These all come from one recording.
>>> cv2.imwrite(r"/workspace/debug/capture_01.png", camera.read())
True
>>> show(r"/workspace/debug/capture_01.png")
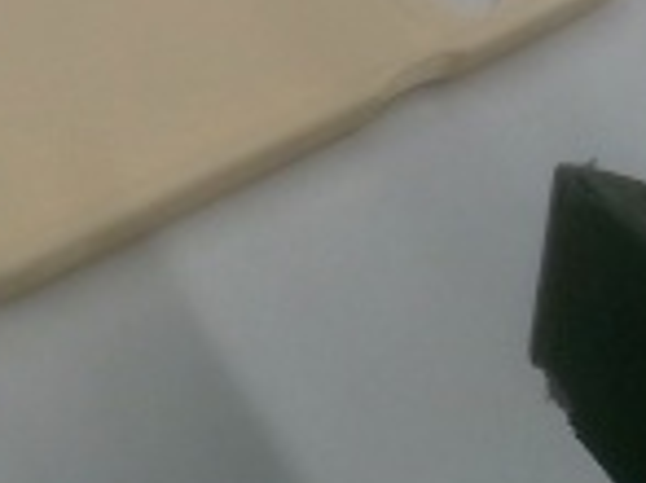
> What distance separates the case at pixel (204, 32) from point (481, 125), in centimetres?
About 5.8 cm
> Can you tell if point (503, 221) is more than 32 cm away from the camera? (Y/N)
N
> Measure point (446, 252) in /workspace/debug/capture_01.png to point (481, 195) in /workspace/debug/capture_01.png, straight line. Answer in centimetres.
About 1.5 cm
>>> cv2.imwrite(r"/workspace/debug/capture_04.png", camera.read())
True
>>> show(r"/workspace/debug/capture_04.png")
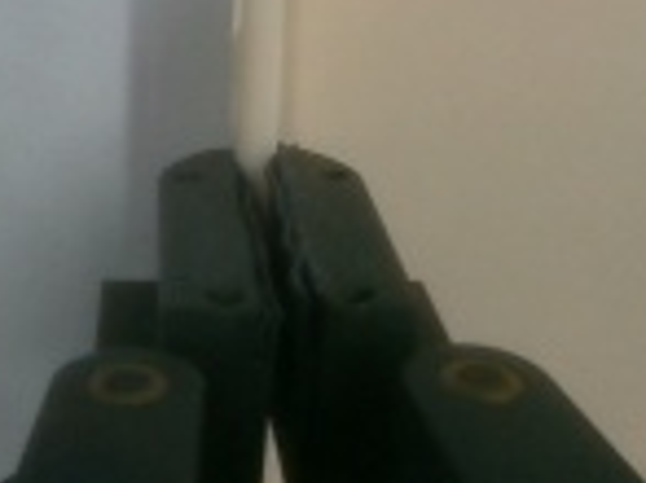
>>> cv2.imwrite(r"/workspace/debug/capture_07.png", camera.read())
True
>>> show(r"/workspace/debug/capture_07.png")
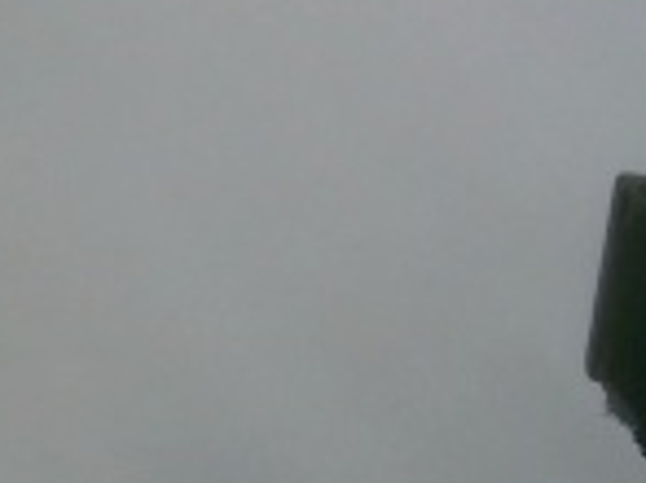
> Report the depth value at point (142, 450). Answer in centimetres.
About 21.1 cm
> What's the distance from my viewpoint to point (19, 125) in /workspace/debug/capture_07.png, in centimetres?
About 27.5 cm
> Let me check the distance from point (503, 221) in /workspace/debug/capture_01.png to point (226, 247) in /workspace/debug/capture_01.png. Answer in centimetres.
About 5.4 cm
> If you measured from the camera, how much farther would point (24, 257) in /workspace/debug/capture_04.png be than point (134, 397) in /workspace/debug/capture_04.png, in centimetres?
About 5.0 cm
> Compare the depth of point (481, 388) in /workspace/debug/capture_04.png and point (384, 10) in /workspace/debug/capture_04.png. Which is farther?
Point (384, 10) in /workspace/debug/capture_04.png
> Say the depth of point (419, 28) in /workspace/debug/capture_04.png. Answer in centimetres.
About 9.8 cm
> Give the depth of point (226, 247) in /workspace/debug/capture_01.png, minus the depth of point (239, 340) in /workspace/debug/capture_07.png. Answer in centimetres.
-6.4 cm
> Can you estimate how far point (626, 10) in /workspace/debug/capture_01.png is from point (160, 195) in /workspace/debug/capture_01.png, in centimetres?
About 11.6 cm
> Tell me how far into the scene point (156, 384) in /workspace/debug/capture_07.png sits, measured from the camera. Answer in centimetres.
About 22.3 cm
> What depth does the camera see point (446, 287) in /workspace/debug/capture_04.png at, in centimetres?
About 10.5 cm
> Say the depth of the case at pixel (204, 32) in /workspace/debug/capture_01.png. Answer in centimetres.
About 18.8 cm
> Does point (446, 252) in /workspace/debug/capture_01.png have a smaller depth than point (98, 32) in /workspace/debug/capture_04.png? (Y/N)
N
